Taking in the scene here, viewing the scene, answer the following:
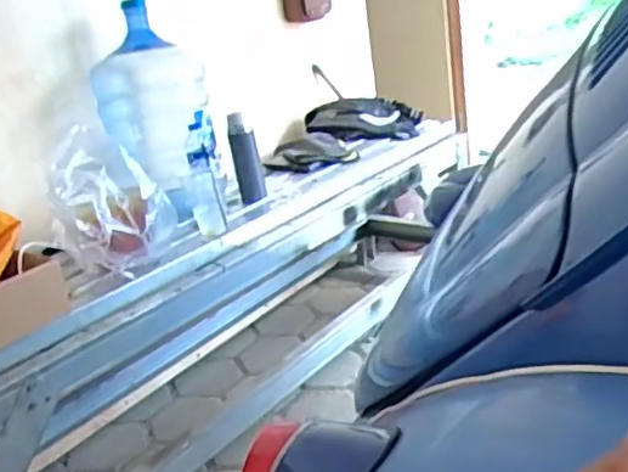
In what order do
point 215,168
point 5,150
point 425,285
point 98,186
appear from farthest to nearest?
point 215,168, point 5,150, point 98,186, point 425,285

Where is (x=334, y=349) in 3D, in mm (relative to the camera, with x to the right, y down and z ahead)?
(53, 290, 1800)

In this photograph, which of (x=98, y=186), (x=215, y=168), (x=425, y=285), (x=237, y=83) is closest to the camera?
(x=425, y=285)

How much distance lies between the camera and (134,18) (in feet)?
4.84

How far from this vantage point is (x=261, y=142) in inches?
80.34

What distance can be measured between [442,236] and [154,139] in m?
0.95

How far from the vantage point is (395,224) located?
8.008 feet

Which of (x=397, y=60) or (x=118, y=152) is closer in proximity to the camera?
(x=118, y=152)

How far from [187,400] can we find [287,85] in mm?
931

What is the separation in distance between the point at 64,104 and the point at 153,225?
1.269ft

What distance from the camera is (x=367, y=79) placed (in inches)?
93.67

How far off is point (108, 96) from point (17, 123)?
20.5 cm

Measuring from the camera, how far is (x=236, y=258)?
1.45 m

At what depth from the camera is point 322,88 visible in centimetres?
220.1

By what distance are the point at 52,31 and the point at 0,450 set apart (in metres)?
0.84

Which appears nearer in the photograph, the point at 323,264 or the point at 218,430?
the point at 218,430

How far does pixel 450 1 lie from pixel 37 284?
2081 millimetres

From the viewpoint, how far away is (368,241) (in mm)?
2440

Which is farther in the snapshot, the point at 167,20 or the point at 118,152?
the point at 167,20

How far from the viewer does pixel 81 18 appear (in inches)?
59.47

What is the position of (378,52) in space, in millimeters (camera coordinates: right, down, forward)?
(219, -621, 2399)

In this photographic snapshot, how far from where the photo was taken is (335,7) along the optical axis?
214.9 centimetres

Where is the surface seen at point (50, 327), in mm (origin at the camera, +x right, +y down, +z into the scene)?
(-434, 151, 1162)
